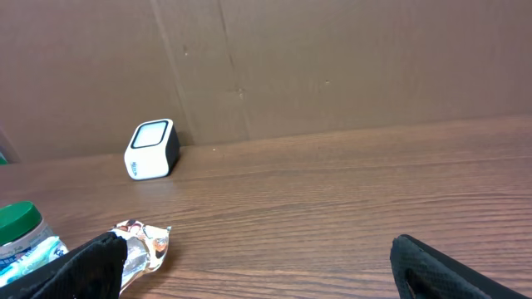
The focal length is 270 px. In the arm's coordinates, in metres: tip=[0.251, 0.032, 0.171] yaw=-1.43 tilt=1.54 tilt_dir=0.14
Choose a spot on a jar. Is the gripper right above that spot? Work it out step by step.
Jar: pixel (25, 229)
Where the gripper would land: below the image
Gap right in the image ~ -0.335 m
Gap up in the image ~ 0.193 m
Image right, in the arm's axes = (cos(yaw), sin(yaw)) = (cos(-1.43), sin(-1.43)) = (0.140, -0.990)
Image up, in the arm's axes = (-sin(yaw), cos(yaw)) = (0.990, 0.140)
Move = gap right * image right + gap up * image up = -0.335 * (0.140, -0.990) + 0.193 * (0.990, 0.140) = (0.144, 0.359) m
Target = tip + move = (0.251, 0.032) + (0.144, 0.359) = (0.395, 0.391) m
Distance to move = sqrt(0.144**2 + 0.359**2) = 0.387 m
Lined up (within 0.02 m)? 0.387 >= 0.02, so no
